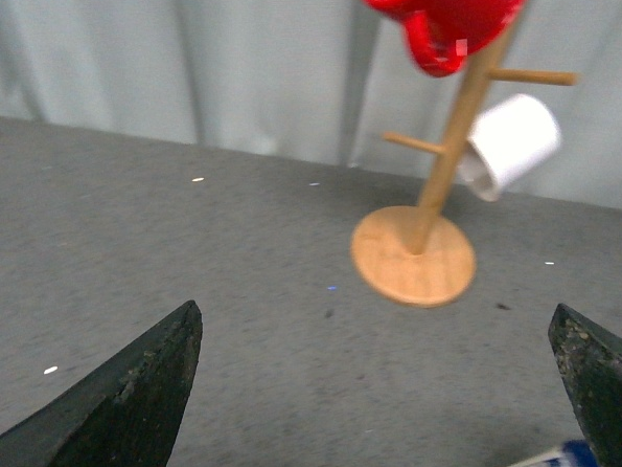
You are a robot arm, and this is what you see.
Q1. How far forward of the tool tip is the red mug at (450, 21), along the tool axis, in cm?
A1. 16.8

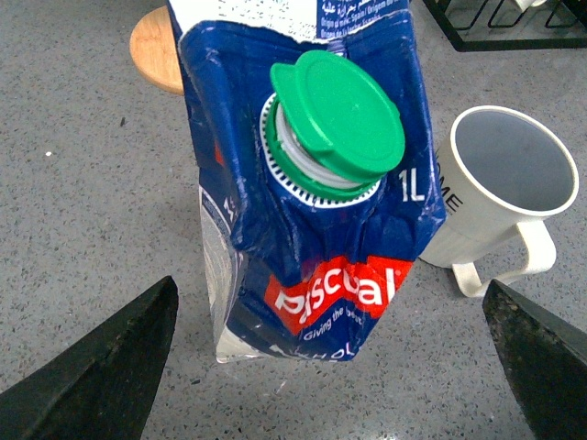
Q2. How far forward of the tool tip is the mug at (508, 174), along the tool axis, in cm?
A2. 17.0

